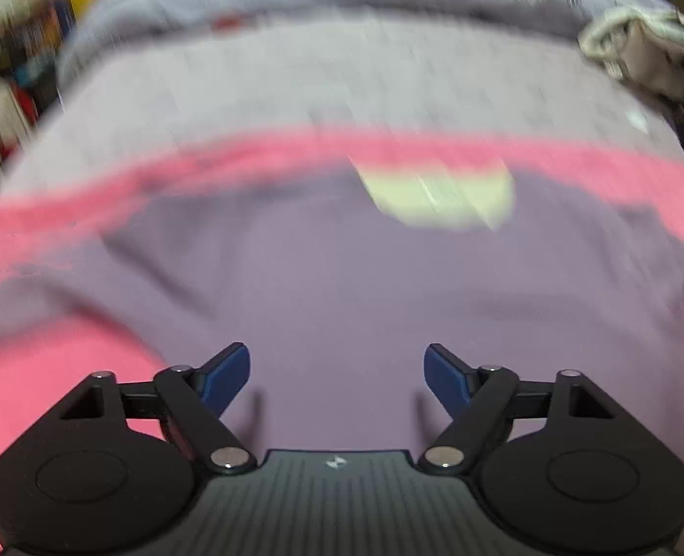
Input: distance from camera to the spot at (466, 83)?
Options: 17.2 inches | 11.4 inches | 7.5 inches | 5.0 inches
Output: 17.2 inches
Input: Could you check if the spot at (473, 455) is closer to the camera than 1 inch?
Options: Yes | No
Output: No
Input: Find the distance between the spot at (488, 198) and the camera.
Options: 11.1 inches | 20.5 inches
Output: 11.1 inches
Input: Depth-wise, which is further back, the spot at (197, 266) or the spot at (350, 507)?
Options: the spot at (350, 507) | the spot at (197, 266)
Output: the spot at (197, 266)
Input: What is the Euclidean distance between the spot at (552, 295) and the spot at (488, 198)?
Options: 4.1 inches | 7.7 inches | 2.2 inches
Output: 4.1 inches
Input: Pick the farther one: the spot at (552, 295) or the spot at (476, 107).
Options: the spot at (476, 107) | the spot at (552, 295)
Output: the spot at (476, 107)
